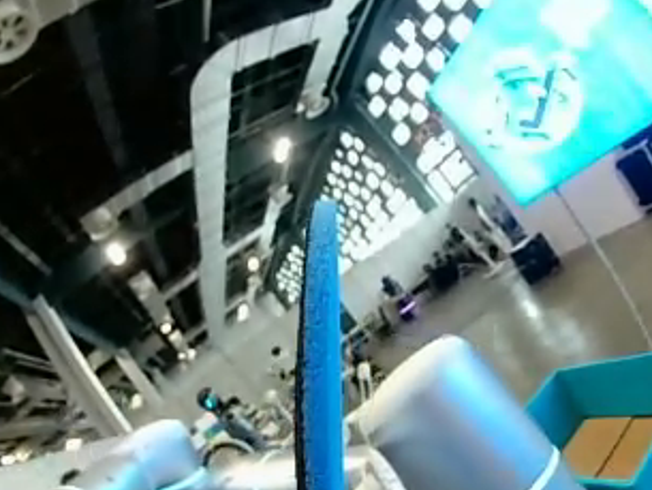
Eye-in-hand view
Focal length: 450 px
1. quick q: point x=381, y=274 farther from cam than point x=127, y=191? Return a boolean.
true
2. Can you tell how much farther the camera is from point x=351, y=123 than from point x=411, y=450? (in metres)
around 7.81 metres
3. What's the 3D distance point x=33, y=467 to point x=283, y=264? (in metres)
around 5.22 metres
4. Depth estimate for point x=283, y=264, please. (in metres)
around 7.94 metres
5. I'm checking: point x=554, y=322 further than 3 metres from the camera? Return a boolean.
true
